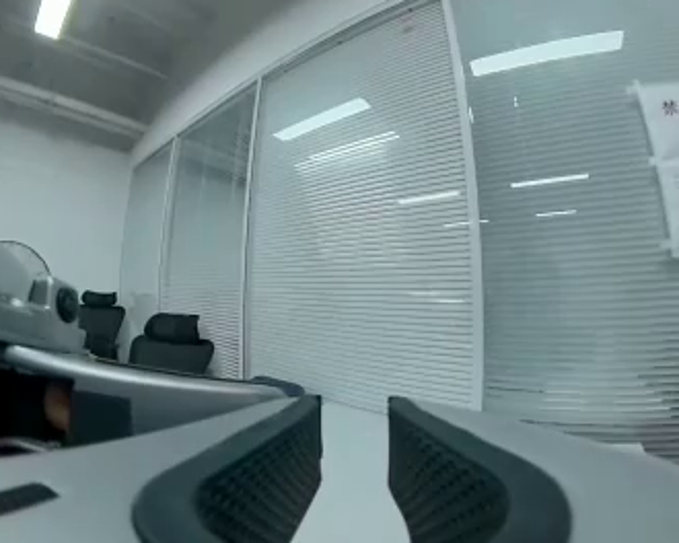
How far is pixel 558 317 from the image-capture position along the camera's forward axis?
0.713 metres

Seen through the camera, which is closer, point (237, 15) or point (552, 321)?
point (552, 321)

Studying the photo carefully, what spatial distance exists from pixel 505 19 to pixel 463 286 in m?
0.945

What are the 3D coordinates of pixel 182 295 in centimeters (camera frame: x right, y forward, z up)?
(-104.3, 193.5, -16.9)

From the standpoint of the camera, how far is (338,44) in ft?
4.085

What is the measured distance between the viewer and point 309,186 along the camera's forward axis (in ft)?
4.181

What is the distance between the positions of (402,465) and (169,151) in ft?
9.475

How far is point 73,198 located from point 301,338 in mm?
3052

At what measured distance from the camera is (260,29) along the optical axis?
1656 millimetres

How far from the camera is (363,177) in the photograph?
3.649ft

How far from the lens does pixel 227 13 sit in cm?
203.4

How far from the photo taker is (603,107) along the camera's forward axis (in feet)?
2.034

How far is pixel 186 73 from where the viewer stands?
2353 millimetres

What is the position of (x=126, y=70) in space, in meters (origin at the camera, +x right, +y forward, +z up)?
(-2.472, 2.694, 2.224)

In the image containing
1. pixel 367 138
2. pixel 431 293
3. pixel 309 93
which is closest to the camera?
pixel 431 293

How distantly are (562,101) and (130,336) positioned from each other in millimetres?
3382

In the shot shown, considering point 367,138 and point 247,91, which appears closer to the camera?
point 367,138

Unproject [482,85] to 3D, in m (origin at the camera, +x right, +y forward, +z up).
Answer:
(0.470, 0.843, 0.606)

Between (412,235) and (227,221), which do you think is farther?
(227,221)

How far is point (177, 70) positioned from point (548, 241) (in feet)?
11.199

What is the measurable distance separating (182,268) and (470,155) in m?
1.869

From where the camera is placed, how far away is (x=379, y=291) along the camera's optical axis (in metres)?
1.044

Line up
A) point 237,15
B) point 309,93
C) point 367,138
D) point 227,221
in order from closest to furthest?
point 367,138, point 309,93, point 227,221, point 237,15
